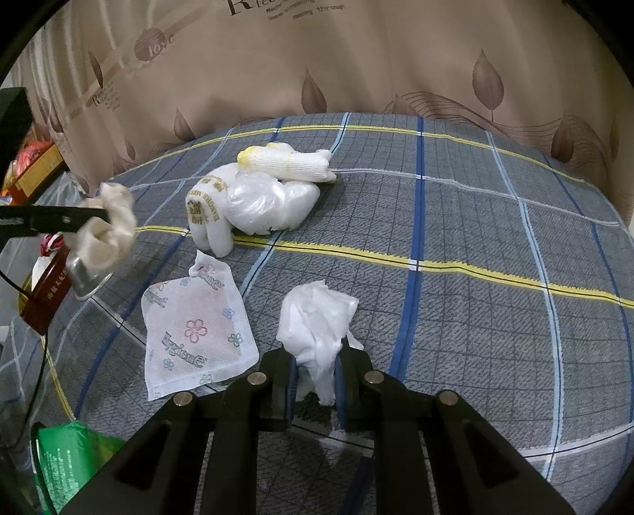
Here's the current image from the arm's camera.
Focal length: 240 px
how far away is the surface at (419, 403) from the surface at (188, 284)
Roughly 14.2 cm in a straight line.
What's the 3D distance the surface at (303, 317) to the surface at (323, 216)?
About 11.0 cm apart.
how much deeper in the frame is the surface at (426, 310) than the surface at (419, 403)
By about 6.1 cm.
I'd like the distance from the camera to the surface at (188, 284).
About 14.2 cm.
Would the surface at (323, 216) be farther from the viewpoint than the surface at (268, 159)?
Yes
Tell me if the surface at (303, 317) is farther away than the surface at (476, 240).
No
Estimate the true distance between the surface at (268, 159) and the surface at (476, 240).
About 16.6 cm apart.
